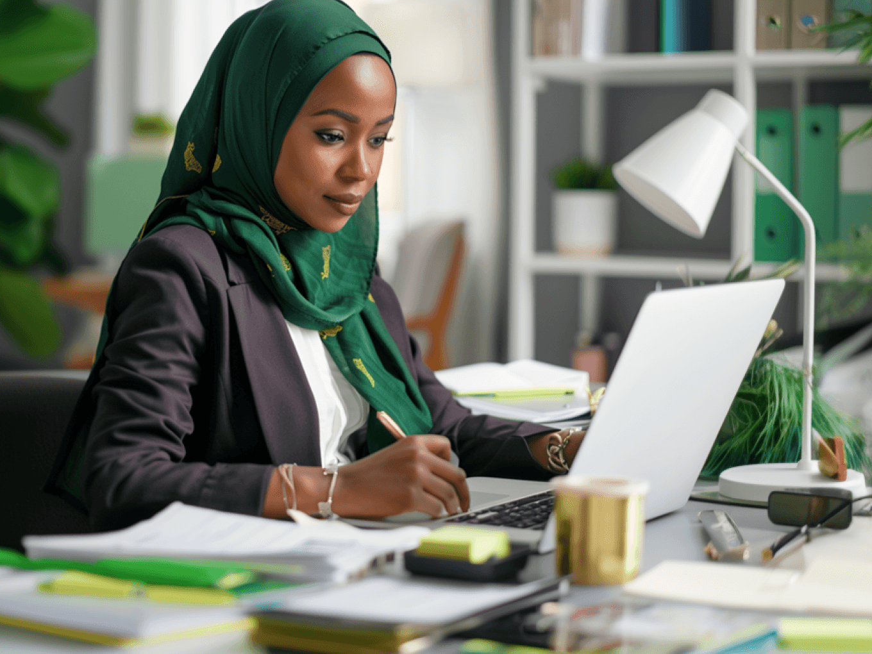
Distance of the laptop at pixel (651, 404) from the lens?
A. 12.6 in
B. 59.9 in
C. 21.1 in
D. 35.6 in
B.
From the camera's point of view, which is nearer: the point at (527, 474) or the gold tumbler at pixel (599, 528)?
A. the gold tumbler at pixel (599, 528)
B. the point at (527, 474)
A.
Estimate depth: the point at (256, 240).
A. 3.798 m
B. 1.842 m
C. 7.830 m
B.
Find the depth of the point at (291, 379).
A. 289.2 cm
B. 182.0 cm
B.
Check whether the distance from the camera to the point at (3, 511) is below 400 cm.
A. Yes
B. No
A.
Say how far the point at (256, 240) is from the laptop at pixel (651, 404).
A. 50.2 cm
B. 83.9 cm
A.
